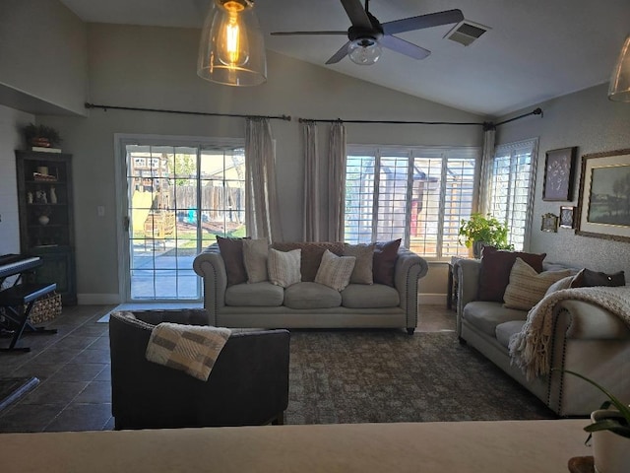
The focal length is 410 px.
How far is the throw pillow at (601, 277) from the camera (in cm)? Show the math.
Endpoints: (571, 280), (625, 279)
Physical span ~ 38.0 cm
Span in the image = sqrt((625 - 571)**2 + (280 - 279)**2) = 54 px
Distance = focal length * physical span / span in the image = 410 * 38.0 / 54 = 288.5 cm
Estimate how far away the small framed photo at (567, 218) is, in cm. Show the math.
Endpoints: (567, 205), (566, 228)
Physical span ~ 21.6 cm
Span in the image = sqrt((567 - 566)**2 + (228 - 205)**2) = 23 px
Distance = focal length * physical span / span in the image = 410 * 21.6 / 23 = 385.0 cm
